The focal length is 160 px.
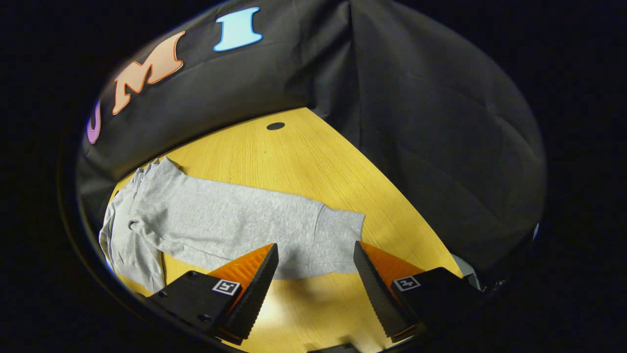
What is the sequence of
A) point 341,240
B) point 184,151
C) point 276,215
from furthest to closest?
1. point 184,151
2. point 276,215
3. point 341,240

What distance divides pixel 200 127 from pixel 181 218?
1.398 feet

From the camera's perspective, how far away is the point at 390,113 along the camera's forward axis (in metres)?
0.58

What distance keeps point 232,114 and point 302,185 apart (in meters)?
0.46

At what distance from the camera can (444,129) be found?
0.40 m

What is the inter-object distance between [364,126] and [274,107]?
47.2 cm

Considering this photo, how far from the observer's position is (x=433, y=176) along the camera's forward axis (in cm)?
52.6

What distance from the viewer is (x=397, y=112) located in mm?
540

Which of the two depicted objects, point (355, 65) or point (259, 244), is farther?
point (355, 65)

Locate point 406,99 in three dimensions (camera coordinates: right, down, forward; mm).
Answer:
(366, -366, 467)

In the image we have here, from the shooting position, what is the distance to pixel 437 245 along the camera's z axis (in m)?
0.17

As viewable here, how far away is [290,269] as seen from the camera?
16.4 centimetres

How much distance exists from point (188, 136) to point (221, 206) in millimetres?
452

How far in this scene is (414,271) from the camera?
0.08 metres

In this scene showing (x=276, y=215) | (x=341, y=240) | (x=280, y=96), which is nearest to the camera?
(x=341, y=240)

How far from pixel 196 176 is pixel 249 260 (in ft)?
1.08

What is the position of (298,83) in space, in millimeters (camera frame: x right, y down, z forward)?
(-65, -454, 530)

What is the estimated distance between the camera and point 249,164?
1.105 feet

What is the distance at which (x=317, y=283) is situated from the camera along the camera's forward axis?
15.0 centimetres

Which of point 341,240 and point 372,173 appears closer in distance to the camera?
point 341,240

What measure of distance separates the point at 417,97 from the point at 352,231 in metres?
0.59

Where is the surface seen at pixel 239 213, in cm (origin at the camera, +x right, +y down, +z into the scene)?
(-12.3, 6.2, 23.6)
